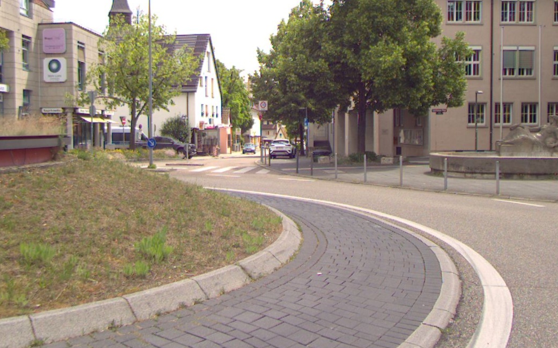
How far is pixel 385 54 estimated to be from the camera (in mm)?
23970

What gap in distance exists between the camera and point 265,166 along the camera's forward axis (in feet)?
80.0

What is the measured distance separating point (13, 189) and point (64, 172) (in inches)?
48.5

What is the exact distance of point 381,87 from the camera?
25708 mm

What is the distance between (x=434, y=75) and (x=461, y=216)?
1967 centimetres

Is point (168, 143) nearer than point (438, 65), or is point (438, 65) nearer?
point (438, 65)

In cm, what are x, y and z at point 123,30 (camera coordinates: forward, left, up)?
(3462, 1054, 939)

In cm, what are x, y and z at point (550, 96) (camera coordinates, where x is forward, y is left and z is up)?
(3760, -1902, 528)

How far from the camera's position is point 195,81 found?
51527 millimetres

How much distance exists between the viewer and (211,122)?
53205mm

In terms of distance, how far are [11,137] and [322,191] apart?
8.74 metres

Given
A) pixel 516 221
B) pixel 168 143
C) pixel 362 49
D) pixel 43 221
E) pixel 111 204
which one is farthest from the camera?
pixel 168 143

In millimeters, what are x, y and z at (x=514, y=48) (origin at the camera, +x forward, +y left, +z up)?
(37027, -16358, 8463)

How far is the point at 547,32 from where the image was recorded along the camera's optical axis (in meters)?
37.2

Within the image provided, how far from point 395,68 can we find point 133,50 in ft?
56.9

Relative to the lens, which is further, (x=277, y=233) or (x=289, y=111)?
(x=289, y=111)

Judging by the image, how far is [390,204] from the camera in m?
11.9

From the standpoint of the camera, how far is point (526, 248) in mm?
7588

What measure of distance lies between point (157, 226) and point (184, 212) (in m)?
1.54

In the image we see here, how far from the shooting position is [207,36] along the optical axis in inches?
2172

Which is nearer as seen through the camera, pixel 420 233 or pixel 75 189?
pixel 75 189

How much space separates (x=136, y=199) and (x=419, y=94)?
23.0 m

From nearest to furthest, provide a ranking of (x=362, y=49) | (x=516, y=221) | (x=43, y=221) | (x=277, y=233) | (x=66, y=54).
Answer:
(x=43, y=221)
(x=277, y=233)
(x=516, y=221)
(x=362, y=49)
(x=66, y=54)
